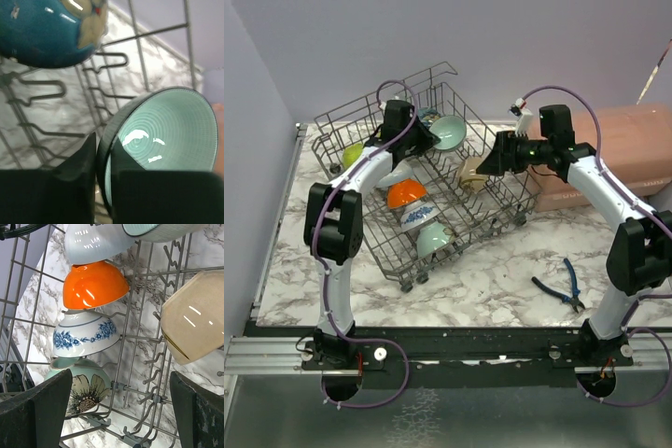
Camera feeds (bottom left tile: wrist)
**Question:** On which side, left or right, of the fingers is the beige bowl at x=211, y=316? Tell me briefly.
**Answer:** For alignment with the beige bowl at x=211, y=316, the direction of travel is right.

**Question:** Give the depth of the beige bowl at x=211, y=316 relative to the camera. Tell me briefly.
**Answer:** The range from the camera to the beige bowl at x=211, y=316 is 0.181m.

